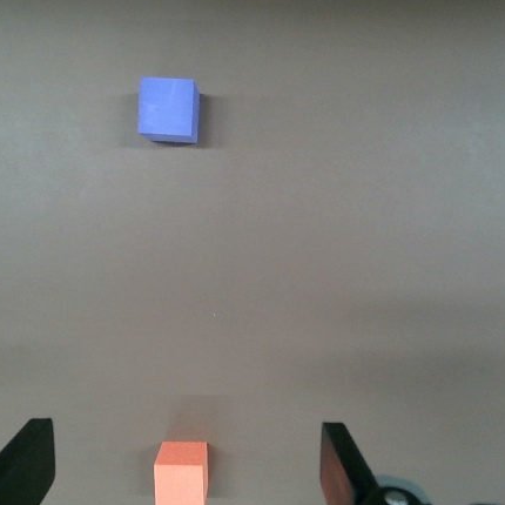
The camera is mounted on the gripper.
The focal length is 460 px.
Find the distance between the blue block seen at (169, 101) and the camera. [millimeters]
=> Estimated at 493 millimeters.
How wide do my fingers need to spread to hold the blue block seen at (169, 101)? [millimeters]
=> Somewhere near 65 millimeters.
